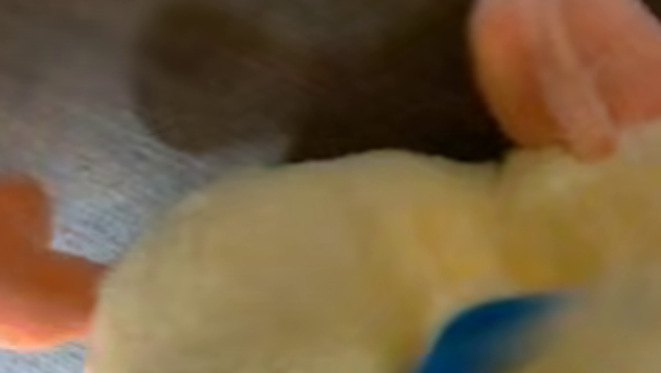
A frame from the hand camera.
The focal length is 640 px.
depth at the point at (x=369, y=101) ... 11.6 centimeters
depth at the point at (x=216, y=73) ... 12.2 centimeters
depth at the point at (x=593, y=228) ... 7.8 centimeters
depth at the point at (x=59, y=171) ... 14.2 centimeters
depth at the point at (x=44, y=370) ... 16.9 centimeters
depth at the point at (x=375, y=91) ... 11.5 centimeters
